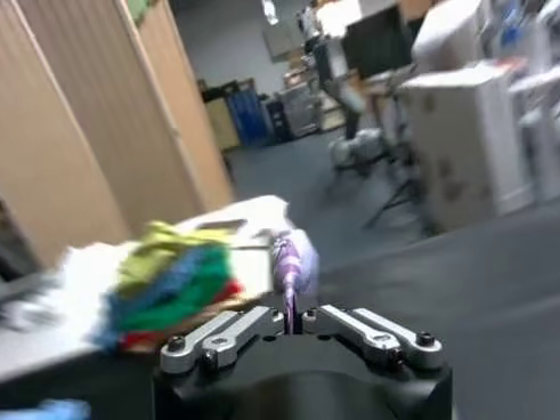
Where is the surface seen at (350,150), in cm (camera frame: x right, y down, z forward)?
(68.2, -57.7, 364.3)

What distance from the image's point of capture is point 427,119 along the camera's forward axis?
1.691 m

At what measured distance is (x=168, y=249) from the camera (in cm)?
70.0

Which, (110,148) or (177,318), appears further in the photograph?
(110,148)

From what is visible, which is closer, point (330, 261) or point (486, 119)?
point (486, 119)

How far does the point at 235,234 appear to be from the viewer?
3.178 ft

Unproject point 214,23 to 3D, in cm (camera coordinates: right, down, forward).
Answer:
(-127.5, -364.1, 729.6)

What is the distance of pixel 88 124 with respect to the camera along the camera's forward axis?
205.0cm

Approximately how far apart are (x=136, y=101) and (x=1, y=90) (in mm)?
639

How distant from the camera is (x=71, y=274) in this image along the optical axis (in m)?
0.938

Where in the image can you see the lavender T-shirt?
(289, 265)

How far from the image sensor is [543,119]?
1.467 meters

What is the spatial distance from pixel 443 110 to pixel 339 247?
1189mm

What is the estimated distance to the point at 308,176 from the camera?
4.182 metres

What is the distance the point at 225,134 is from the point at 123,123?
19.576ft

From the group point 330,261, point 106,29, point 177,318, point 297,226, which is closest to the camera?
point 177,318

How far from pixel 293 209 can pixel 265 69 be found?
4.972 m

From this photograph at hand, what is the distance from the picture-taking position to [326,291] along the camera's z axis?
599mm
